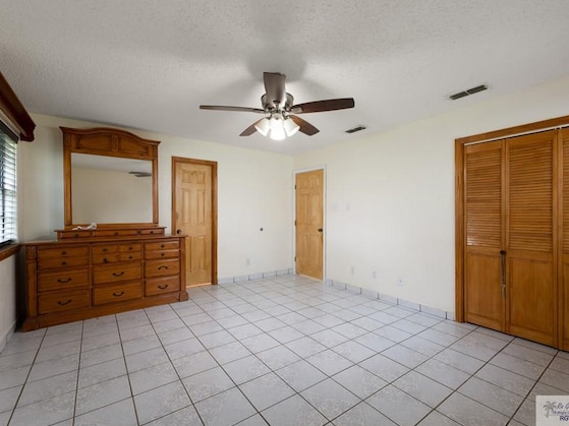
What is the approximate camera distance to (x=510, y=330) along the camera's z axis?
9.04 ft

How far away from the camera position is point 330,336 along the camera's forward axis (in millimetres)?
2774

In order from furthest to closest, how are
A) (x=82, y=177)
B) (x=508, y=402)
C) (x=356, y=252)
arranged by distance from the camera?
(x=356, y=252), (x=82, y=177), (x=508, y=402)

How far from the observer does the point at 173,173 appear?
430 centimetres

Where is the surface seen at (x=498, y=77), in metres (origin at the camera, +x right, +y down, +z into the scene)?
(1.89, -1.20, 2.39)

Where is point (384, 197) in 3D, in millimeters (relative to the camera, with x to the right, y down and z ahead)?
(1429, -219, 3885)

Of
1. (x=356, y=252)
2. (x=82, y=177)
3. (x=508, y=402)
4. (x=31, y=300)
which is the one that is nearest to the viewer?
(x=508, y=402)

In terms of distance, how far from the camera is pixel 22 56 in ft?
6.92

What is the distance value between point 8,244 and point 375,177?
14.7 ft

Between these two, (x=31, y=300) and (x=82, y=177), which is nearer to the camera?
(x=31, y=300)

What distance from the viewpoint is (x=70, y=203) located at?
3.40 metres

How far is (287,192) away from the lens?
564 cm

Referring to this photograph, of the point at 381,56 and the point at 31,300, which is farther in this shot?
the point at 31,300

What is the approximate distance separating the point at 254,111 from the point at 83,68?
1455 mm

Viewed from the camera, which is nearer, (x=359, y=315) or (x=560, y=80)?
(x=560, y=80)

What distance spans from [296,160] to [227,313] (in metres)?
3.34

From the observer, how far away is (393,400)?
182 cm

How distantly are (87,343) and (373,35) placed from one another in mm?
3576

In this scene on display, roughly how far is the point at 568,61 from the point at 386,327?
9.33 ft

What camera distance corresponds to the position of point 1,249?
2.58m

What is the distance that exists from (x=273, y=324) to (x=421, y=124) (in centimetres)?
305

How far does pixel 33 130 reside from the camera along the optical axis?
3.11m

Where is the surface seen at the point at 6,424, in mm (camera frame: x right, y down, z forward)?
(-1638, 1248, 1606)
